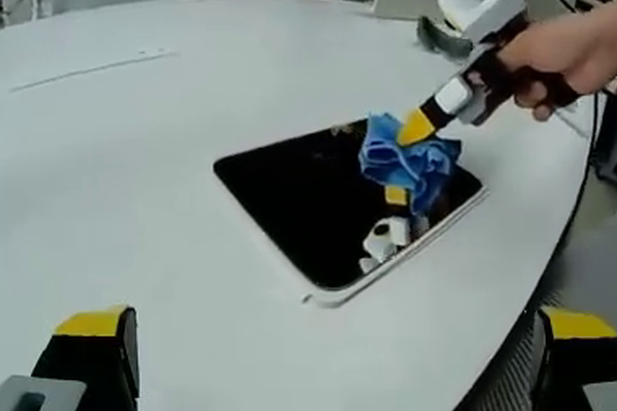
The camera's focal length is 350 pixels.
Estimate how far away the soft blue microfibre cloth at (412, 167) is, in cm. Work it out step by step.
Real span ≈ 9.0 cm
Opposite edges: (361, 148), (446, 180)
Apparent span = √((446 - 361)² + (180 - 148)²) = 91 px
Distance from the camera = focal length · real span / apparent span = 350 · 9.0 / 91 = 34.6 cm
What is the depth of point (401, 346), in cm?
19.7
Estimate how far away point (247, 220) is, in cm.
26.8
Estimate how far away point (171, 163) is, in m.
0.312
